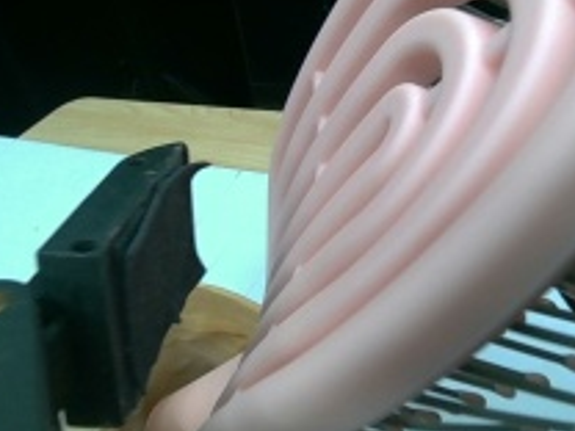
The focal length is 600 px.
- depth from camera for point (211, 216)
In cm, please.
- Maybe 36.4cm.
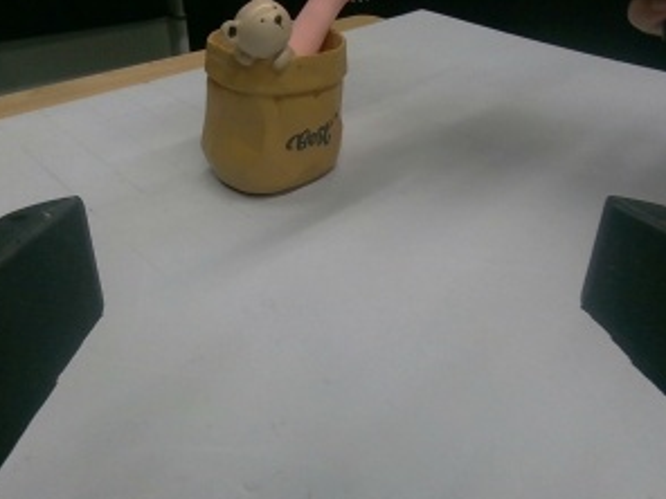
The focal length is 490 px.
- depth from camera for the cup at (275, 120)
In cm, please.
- Maybe 25.4cm.
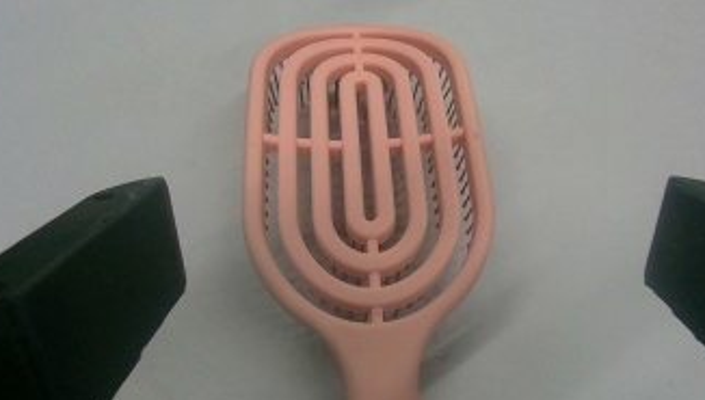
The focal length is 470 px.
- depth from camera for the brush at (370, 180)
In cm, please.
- Maybe 15.5cm.
